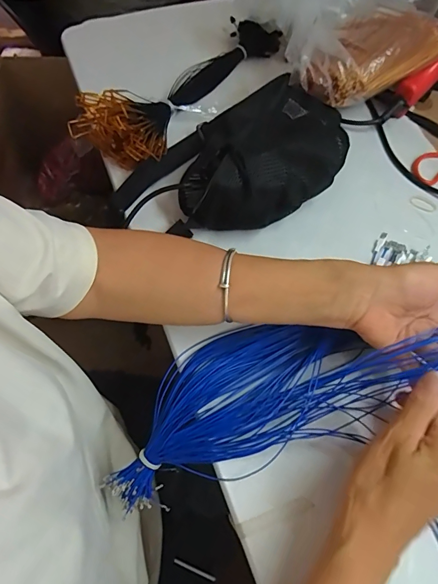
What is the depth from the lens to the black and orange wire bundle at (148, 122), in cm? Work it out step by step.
Opposite edges: (69, 135), (280, 42)
Physical span parallel to the image plane ≈ 32.1 cm
Span in the image = √((280 - 69)² + (135 - 42)²) = 231 px
Focal length ≈ 390 px
Distance = focal length × physical span / span in the image = 390 × 32.1 / 231 = 54.2 cm
